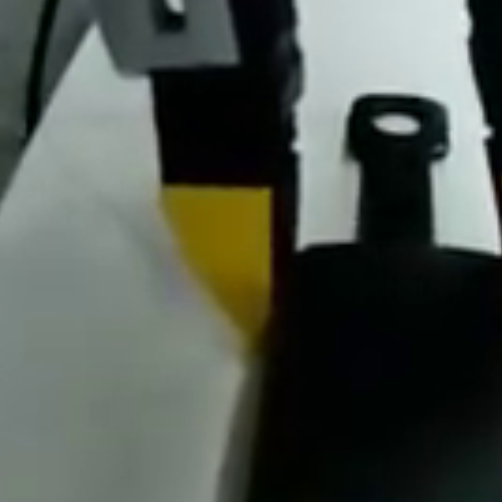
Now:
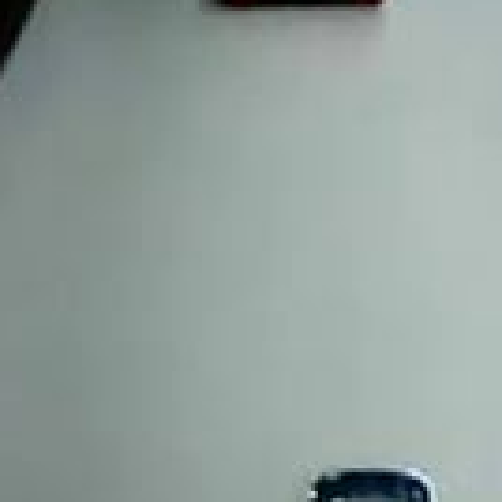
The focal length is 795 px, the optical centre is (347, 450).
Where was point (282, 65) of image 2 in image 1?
out of view
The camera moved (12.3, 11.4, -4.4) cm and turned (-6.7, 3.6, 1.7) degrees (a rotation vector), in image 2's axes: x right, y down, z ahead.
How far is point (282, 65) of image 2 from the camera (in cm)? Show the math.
In image 1: out of view, so can't triangulate
Depth by eye ≈ 20.2 cm
